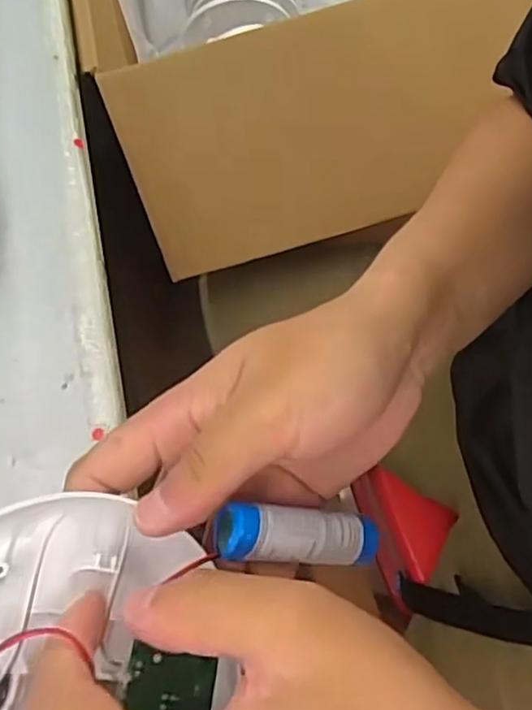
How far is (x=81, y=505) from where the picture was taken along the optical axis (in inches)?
8.58

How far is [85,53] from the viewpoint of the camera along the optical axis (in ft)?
1.676

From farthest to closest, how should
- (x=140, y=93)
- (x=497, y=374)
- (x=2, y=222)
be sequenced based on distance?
(x=140, y=93) > (x=2, y=222) > (x=497, y=374)

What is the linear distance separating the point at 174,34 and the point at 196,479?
57.6 centimetres

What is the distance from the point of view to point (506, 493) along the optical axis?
0.409m

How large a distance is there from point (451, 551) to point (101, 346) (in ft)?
1.099

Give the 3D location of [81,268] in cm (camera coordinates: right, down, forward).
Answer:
(-12.0, -6.1, 43.1)

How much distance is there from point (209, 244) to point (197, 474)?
0.349 meters

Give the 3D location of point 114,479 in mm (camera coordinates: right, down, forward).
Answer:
(-50, 40, 228)

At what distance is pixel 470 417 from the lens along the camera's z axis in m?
0.429

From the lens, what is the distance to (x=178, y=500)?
0.698 ft

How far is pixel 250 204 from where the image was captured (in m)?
0.527

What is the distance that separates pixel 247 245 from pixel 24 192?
0.172 metres

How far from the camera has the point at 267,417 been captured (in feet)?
0.687

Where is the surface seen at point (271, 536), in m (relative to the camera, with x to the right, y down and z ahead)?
(0.004, 0.062, 0.229)

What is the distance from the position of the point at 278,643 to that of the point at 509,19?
478 mm

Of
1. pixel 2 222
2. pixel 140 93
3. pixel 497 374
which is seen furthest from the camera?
pixel 140 93

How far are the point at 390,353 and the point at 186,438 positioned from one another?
7.9 centimetres

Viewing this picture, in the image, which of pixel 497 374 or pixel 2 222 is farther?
pixel 2 222

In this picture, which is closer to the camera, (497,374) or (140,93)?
(497,374)

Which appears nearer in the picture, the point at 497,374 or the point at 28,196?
the point at 497,374

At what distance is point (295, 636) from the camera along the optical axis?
172 mm

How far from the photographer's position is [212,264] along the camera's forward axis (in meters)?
0.536
